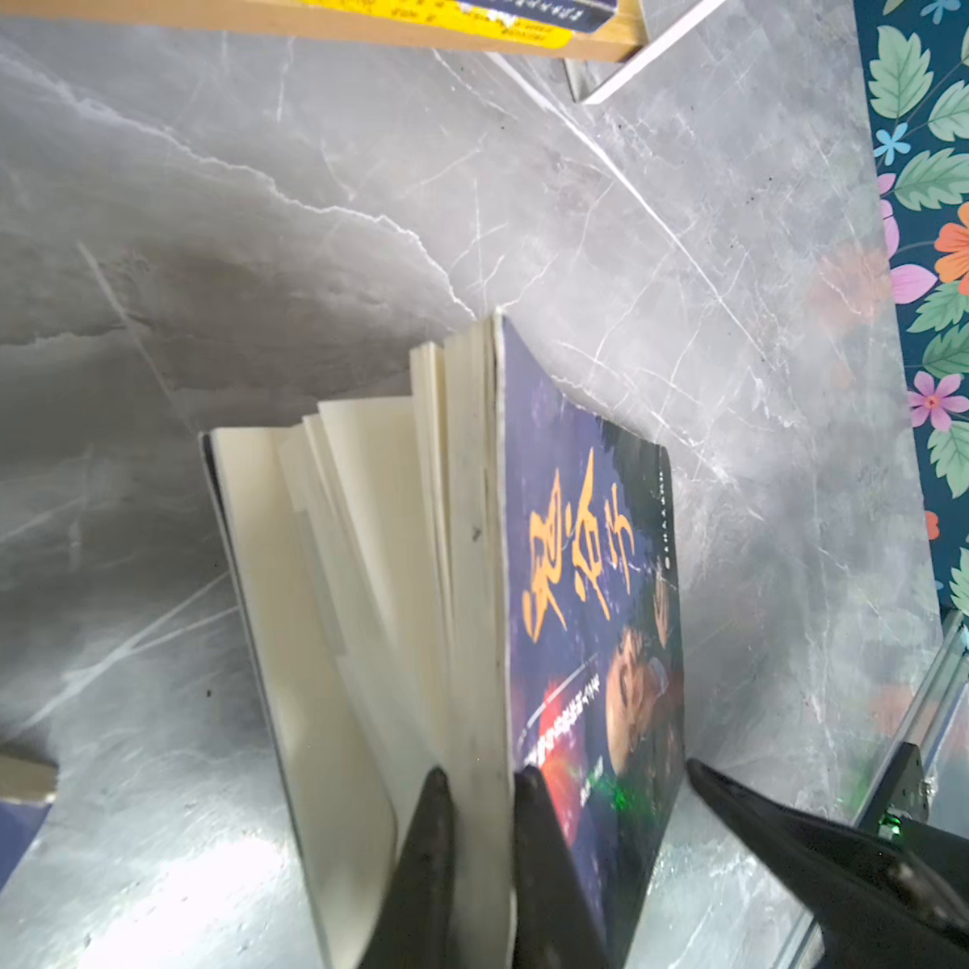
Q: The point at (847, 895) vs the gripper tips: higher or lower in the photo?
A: lower
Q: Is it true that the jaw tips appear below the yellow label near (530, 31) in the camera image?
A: yes
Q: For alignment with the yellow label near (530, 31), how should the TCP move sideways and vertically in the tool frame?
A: 0.016 m to the right, 0.133 m up
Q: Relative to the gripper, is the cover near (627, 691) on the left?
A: no
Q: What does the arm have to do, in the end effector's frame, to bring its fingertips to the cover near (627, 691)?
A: 0.048 m to the right, 0.053 m down, 0.075 m forward
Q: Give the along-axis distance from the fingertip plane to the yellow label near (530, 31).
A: 0.156 m
